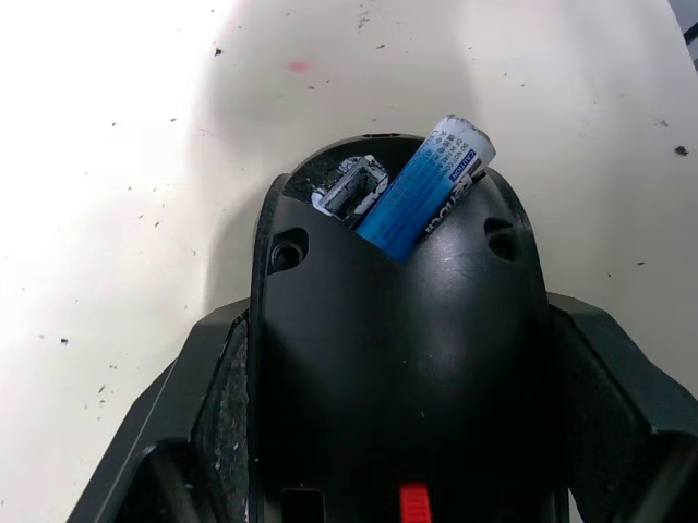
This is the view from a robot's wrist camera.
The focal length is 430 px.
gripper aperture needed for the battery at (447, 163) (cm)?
About 1.2 cm across.
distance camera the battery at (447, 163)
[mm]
I'd say 88 mm.
